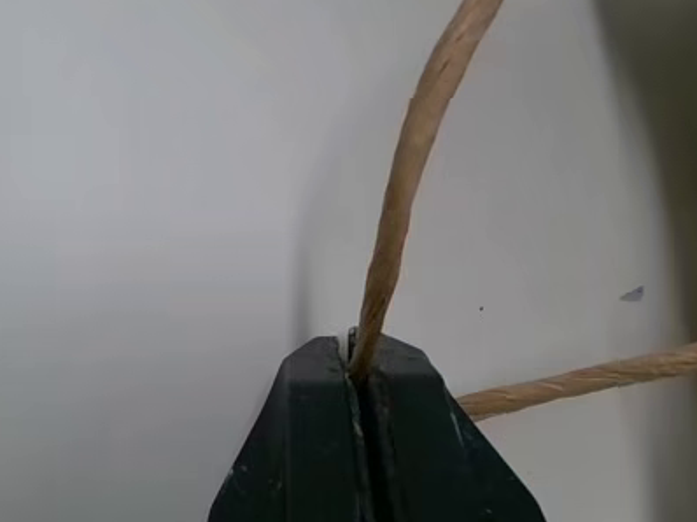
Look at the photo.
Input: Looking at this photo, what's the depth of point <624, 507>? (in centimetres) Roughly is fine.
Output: The camera is 10 cm from point <624, 507>.
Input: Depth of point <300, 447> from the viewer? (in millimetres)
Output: 68 mm or so.
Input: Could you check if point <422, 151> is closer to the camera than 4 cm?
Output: No
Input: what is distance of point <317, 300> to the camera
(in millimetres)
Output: About 104 mm from the camera.
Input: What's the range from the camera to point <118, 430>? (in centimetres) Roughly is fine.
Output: Maybe 9 cm.
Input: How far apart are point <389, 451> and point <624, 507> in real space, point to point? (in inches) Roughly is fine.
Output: 2 in
